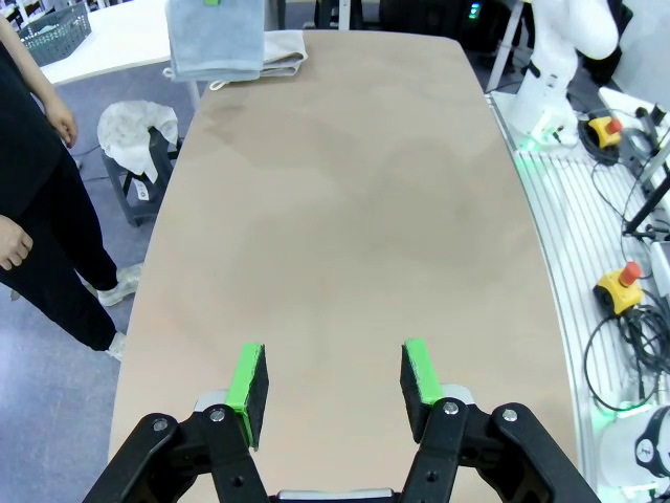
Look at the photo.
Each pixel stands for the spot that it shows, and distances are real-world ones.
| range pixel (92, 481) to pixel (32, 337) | 72.1 cm |
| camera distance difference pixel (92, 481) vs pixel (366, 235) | 51.4 cm |
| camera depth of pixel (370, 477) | 37.9 cm |
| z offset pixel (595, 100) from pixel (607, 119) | 140.5 cm |
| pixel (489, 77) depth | 221.4 cm |
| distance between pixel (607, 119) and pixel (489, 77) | 164.8 cm |
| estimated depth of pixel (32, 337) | 132.3 cm |
